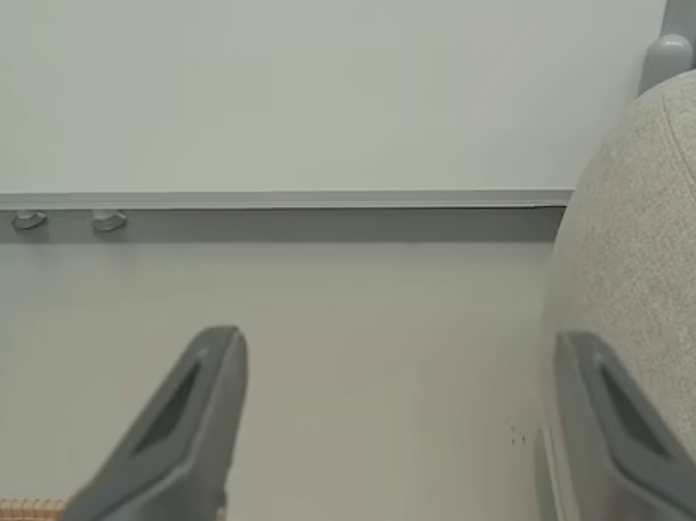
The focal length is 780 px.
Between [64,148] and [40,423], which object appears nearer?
[40,423]

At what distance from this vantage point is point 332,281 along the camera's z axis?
788 millimetres

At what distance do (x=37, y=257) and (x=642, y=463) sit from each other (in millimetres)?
858

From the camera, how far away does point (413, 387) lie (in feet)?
2.206

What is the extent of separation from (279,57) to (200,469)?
2.097ft

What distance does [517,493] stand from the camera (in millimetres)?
584

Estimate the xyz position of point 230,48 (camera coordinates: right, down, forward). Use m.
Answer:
(-0.102, -0.185, 0.691)

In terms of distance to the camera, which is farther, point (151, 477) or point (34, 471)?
point (34, 471)

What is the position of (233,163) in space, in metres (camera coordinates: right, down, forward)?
(-0.110, -0.093, 0.766)

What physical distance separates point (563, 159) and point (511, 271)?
0.122 m

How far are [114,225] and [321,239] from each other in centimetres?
23.8

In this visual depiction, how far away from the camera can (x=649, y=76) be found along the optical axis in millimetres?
672

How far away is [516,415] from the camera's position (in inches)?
25.29

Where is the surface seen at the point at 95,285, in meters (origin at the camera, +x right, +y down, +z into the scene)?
(-0.259, 0.027, 0.810)

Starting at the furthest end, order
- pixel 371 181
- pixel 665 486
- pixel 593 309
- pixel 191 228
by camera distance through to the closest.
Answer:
pixel 191 228 → pixel 371 181 → pixel 593 309 → pixel 665 486

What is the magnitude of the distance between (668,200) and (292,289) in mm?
484

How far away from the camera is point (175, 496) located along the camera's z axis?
84 mm

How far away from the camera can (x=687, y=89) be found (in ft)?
1.308

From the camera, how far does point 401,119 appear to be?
2.374 ft

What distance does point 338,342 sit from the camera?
72.2 centimetres

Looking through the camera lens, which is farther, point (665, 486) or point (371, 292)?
point (371, 292)

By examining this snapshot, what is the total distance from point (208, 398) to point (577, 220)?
1.209ft

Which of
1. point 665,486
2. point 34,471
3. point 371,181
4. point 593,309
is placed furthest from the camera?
point 371,181
